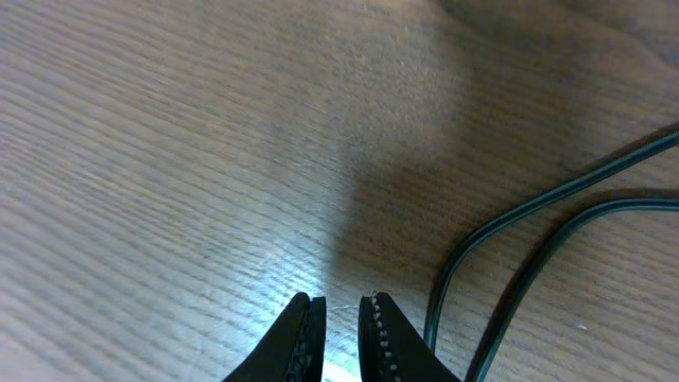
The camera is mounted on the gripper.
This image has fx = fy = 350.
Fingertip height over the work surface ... 3.1 cm.
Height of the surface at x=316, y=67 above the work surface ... 0.0 cm.
